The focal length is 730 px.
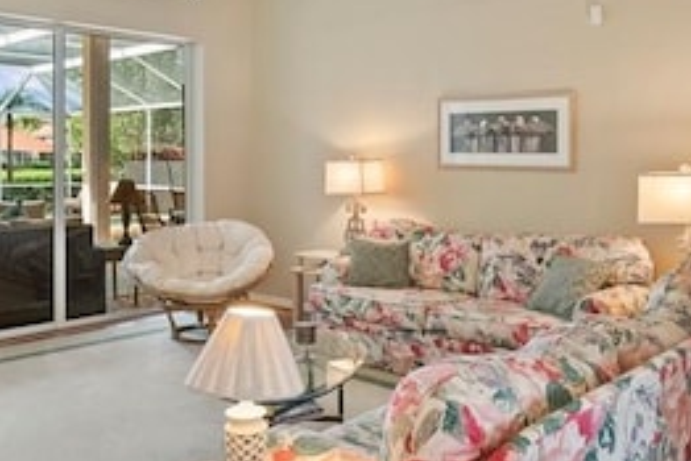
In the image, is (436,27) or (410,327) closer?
(410,327)

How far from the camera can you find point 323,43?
6445mm

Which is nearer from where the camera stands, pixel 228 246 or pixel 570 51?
pixel 570 51

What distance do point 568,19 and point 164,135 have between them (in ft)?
12.0

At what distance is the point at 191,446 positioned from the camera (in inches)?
142

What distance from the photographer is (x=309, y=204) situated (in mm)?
6690

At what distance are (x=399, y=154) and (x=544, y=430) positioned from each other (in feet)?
14.6

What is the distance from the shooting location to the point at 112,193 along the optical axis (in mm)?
6279

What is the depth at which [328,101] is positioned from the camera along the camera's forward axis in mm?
6446

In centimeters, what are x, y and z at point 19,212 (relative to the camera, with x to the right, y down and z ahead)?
(-256, -17, 572)

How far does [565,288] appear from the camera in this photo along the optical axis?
4.32 m

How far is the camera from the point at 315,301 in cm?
512

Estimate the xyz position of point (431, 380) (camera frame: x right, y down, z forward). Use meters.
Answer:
(0.20, 0.34, 1.76)

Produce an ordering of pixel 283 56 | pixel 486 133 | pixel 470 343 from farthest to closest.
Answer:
pixel 283 56 > pixel 486 133 > pixel 470 343

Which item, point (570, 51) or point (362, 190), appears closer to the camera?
point (570, 51)

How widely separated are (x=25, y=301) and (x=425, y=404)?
4.91m

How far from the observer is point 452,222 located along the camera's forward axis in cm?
568

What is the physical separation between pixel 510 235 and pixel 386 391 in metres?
1.41

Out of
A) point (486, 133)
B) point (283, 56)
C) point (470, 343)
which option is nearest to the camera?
point (470, 343)

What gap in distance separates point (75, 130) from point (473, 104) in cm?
321

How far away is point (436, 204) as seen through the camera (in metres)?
5.77

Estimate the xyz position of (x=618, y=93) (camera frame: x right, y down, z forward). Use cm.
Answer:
(177, -91, 474)

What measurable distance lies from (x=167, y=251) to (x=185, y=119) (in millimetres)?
1589
